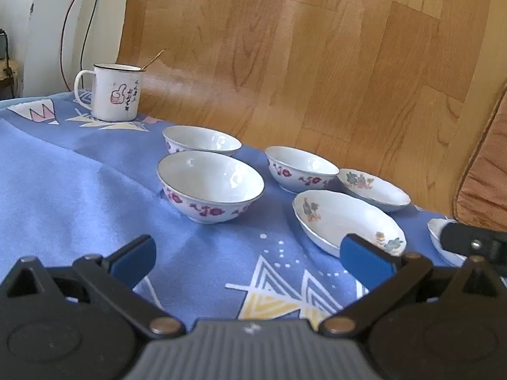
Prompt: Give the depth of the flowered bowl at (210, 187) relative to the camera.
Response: 26.8 cm.

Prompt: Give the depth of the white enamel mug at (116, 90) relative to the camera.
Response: 41.2 cm.

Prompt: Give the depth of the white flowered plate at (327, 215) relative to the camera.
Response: 30.0 cm.

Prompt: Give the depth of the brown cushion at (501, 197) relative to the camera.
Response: 41.3 cm.

